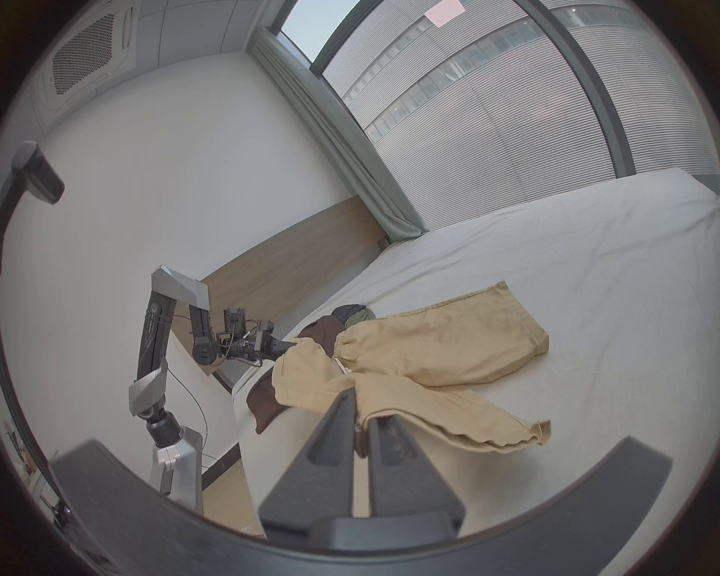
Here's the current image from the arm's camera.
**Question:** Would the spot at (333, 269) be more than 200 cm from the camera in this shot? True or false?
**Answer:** False

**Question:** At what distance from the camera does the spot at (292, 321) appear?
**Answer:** 106.0 cm

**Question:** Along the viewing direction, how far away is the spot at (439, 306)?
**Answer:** 48.5 cm

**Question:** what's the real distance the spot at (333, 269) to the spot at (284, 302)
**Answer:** 37.6 cm

